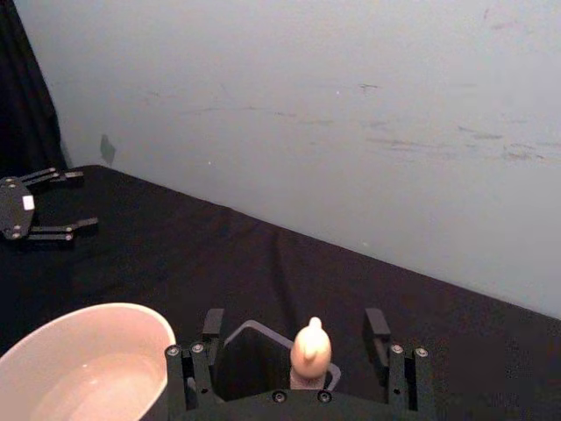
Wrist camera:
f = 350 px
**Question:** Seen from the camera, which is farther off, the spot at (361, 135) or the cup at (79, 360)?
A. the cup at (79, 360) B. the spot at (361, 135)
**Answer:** B

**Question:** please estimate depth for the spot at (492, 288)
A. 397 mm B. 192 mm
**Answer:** A

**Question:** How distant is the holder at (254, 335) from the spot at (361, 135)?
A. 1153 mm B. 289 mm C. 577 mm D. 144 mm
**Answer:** B

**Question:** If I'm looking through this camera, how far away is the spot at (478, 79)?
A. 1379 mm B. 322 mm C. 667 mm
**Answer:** B

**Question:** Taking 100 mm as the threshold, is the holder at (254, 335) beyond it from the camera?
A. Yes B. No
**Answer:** A

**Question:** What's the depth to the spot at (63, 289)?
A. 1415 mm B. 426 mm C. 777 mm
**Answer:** B

